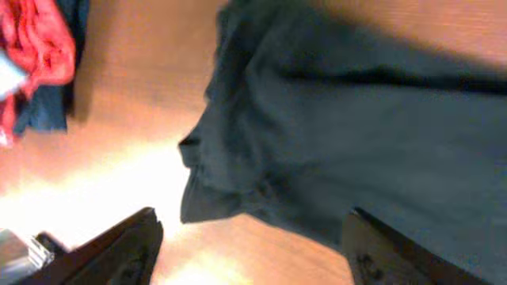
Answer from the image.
### Approach-axis distance from fingertips to the red garment at column 37, row 43, please.
28.0 cm

### Lateral offset direction of the red garment at column 37, row 43 relative to the TCP: left or right?
left

### Gripper pointing at the black cloth at column 352, row 121 with under 3 cm of offset from its axis? (Y/N)
N

### how far forward must the claw go to be level with the black cloth at column 352, row 121
10.0 cm

### Figure out if the end effector must move up or down in its own image frame to point at the red garment at column 37, row 43.
up

